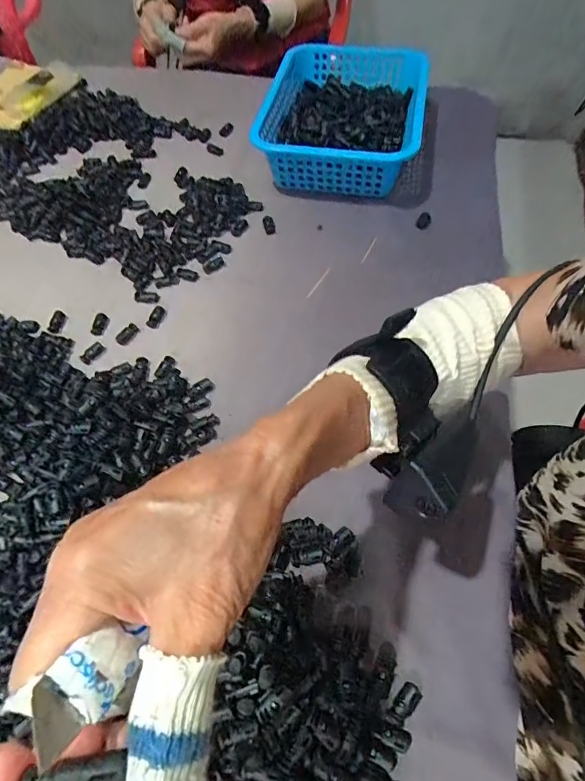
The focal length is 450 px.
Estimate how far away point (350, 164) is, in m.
0.617
